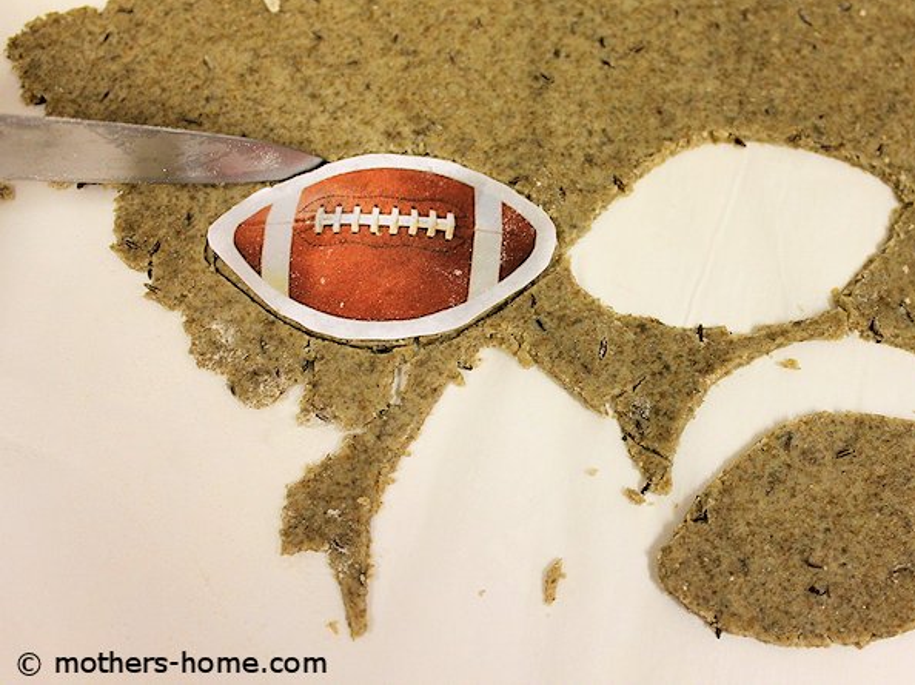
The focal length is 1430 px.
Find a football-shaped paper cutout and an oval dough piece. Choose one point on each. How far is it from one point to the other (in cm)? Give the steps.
Football-shaped paper cutout: at (384, 247), depth: about 35.1 cm
Oval dough piece: at (841, 530), depth: about 34.0 cm
Offset in the image plane: about 13.0 cm
Depth offset = 35.1 - 34.0 = 1.1 cm
Total distance = sqrt(offset in the image plane^2 + depth offset^2) = sqrt(13.0^2 + 1.1^2) = 13.0 cm
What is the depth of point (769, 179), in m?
0.37
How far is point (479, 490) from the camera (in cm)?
34.7
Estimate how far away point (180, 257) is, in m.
0.36
